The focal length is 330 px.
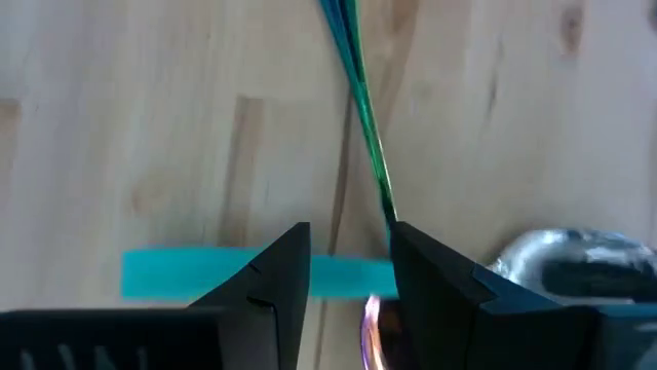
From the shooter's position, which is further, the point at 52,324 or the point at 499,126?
the point at 499,126

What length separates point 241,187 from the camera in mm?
134

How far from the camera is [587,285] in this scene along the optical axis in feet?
0.393

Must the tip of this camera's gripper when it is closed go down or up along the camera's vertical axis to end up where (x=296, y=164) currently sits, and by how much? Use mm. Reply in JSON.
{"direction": "up", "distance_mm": 26}

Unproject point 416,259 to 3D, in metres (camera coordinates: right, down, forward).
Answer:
(0.023, 0.019, 0.085)

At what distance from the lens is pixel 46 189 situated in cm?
13.5

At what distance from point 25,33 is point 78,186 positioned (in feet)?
0.221

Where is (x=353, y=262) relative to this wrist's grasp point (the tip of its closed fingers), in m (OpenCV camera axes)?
(-0.001, 0.010, 0.012)

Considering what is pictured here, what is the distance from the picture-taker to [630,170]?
131mm

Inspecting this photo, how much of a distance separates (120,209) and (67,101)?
5.0 centimetres

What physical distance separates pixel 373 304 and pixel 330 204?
0.041 meters

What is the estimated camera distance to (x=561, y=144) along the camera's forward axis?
13.2cm

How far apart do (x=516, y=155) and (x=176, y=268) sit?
0.137m

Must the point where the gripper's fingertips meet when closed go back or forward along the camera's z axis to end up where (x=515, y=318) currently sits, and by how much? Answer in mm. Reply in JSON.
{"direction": "back", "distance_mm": 57}

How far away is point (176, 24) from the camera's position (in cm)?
13.6

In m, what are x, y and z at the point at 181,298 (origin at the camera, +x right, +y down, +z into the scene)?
(-0.053, 0.042, 0.122)

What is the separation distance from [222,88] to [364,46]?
0.196 ft

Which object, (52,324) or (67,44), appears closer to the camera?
(52,324)

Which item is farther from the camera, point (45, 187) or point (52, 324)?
point (45, 187)

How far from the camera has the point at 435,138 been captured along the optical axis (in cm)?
13.3

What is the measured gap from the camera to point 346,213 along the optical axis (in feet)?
0.435

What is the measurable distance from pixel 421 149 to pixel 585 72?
73 millimetres

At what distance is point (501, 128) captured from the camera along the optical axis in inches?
5.21

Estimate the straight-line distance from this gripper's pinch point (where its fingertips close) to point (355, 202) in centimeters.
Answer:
2.6

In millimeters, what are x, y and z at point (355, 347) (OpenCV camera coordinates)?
(11, 63, 129)
